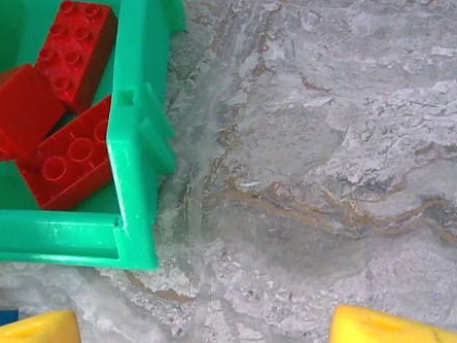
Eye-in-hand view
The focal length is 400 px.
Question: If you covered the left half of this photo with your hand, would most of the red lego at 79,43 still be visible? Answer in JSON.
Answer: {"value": "no"}

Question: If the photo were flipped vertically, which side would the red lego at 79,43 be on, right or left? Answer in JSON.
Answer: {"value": "left"}

